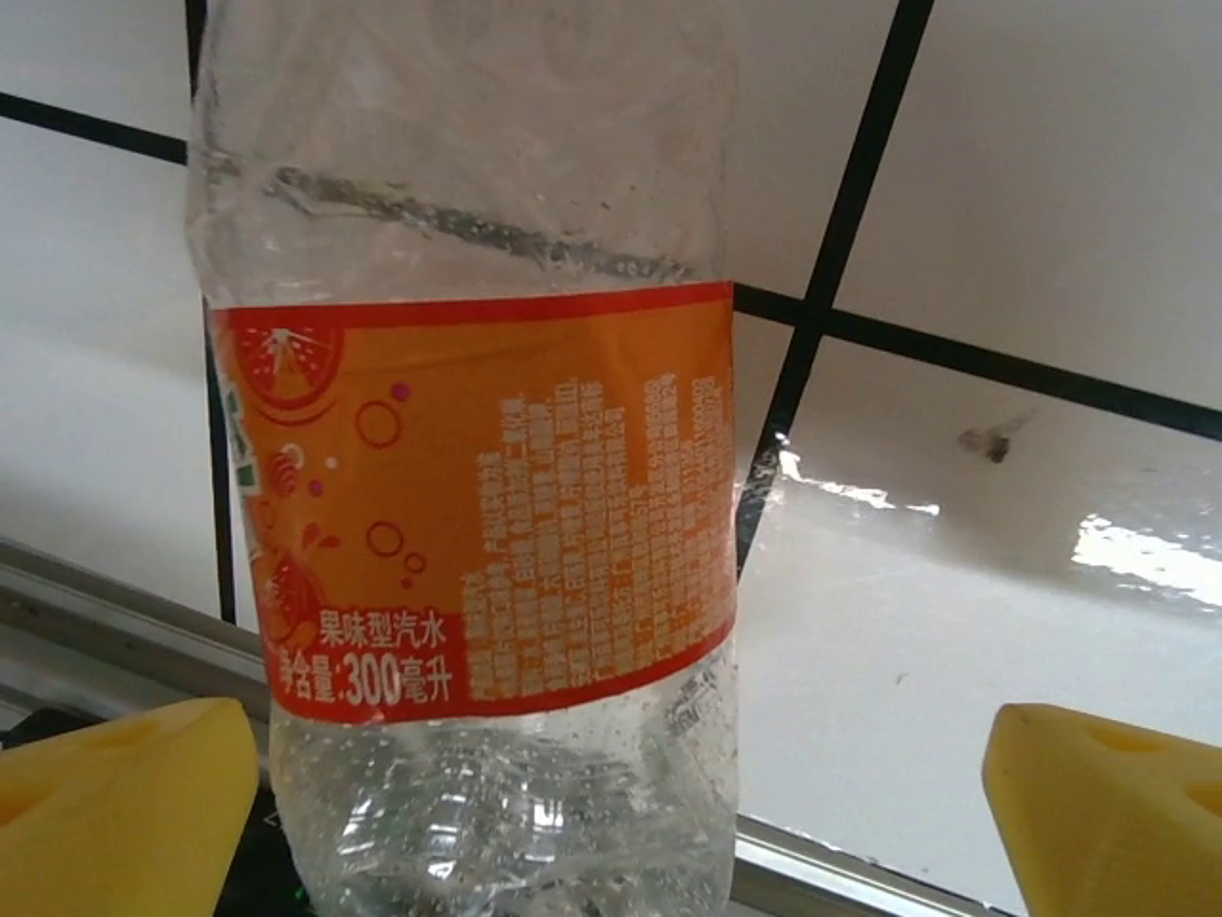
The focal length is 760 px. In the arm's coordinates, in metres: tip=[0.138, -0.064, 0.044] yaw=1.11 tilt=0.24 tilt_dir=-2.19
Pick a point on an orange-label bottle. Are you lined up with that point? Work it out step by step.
Orange-label bottle: pixel (478, 495)
Where the gripper would land: (672, 568)
Error right in the image ≈ -0.010 m
Error up in the image ≈ 0.038 m
Image right, in the arm's axes = (cos(yaw), sin(yaw)) = (cos(1.11), sin(1.11)) = (0.445, 0.896)
Image up, in the arm's axes = (-sin(yaw), cos(yaw)) = (-0.896, 0.445)
Move = error right × image right + error up × image up = -0.010 × (0.445, 0.896) + 0.038 × (-0.896, 0.445) = (-0.038, 0.008) m
New position = tip + move = (0.138, -0.064) + (-0.038, 0.008) = (0.100, -0.056) m
Distance to move = √((-0.038)² + 0.008²) = 0.039 m
Lined up (within 0.02 m)? 0.039 ≥ 0.02, so no
